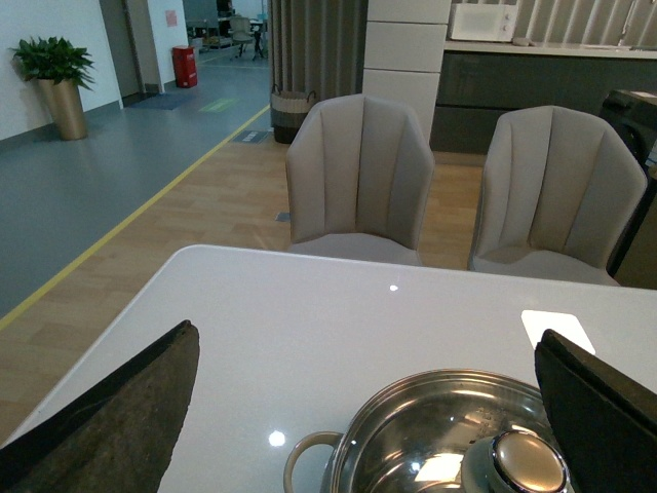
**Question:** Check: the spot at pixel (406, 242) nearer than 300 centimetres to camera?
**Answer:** yes

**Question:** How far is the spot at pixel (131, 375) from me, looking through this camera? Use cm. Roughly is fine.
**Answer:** 8

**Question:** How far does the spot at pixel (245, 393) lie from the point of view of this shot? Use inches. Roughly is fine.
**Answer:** 21

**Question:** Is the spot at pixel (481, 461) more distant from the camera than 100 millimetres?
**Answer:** yes

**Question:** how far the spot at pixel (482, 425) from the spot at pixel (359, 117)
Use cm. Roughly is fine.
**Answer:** 108

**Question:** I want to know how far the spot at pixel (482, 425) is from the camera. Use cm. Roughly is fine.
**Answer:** 38

